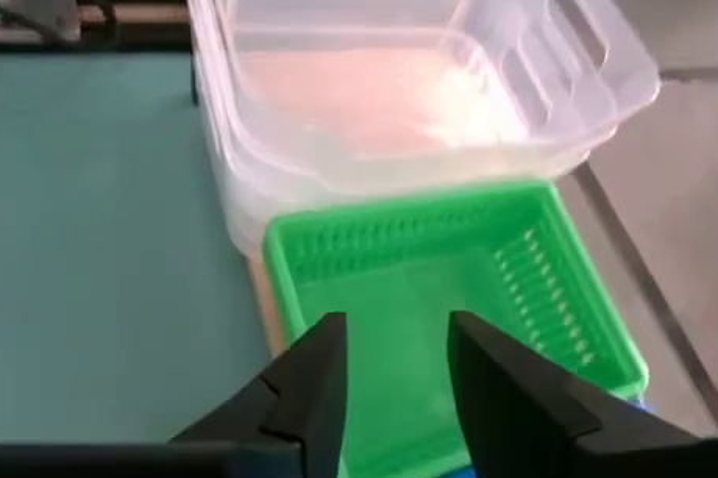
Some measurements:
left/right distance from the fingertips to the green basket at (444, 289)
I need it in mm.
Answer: Around 34 mm to the right.
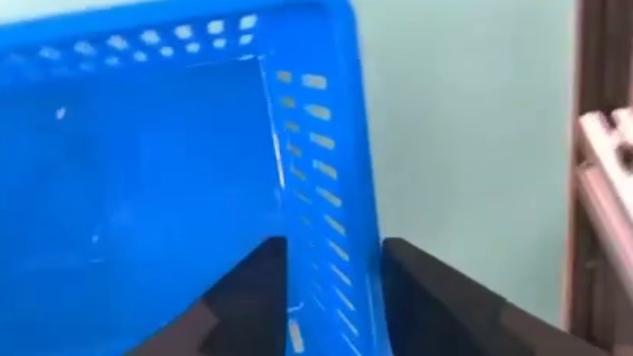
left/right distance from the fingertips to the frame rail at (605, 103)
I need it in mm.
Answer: Around 101 mm to the right.
